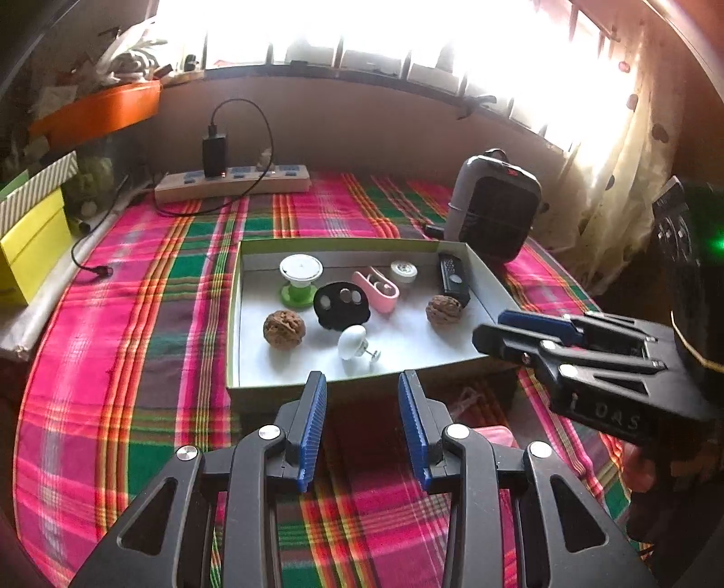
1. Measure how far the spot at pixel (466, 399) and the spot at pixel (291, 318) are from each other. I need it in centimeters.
13.6 cm
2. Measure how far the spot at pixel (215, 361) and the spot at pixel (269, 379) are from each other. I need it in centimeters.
4.4 cm
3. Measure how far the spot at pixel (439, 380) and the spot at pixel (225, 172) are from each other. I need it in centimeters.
41.9 cm
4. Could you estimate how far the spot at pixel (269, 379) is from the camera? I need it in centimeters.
17.6 cm
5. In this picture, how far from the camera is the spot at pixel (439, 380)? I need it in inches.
7.3 in
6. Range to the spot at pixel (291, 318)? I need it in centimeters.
18.7 cm
